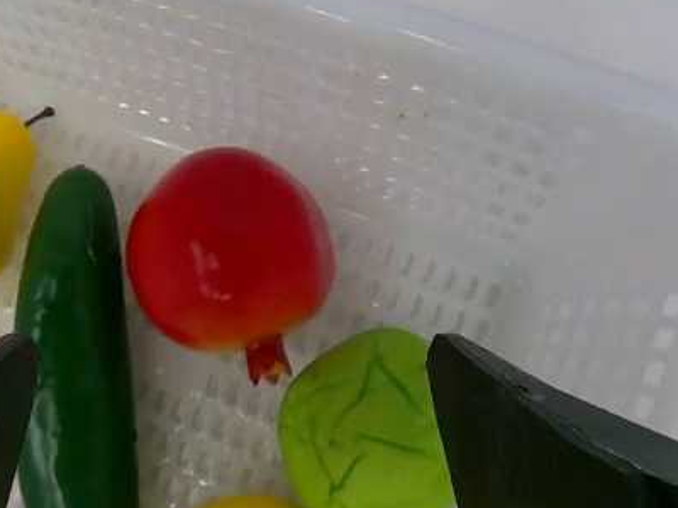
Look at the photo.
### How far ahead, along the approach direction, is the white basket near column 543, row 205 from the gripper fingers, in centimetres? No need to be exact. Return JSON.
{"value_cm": 9}

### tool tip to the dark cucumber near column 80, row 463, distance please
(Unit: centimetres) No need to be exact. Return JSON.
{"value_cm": 11}

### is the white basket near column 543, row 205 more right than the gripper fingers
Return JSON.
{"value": true}

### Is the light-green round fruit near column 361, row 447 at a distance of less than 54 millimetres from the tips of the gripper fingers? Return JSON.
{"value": false}

